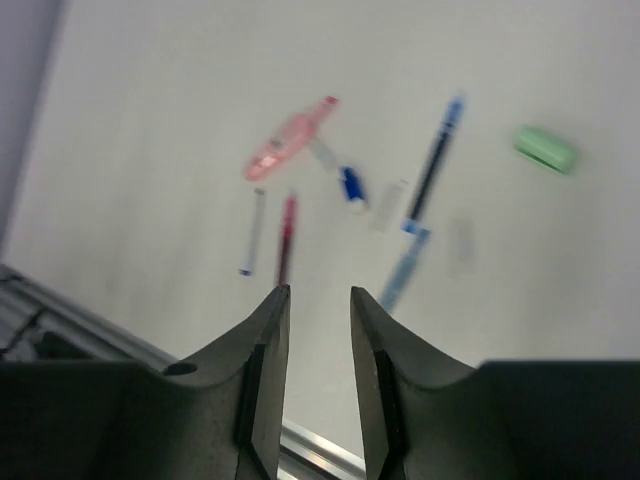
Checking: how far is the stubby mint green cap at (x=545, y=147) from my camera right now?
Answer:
approximately 27.3 centimeters
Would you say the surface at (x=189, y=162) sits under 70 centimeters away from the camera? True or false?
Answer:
true
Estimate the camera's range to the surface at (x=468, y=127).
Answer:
approximately 31.1 centimeters
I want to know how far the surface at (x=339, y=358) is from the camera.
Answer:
approximately 34.1 centimeters
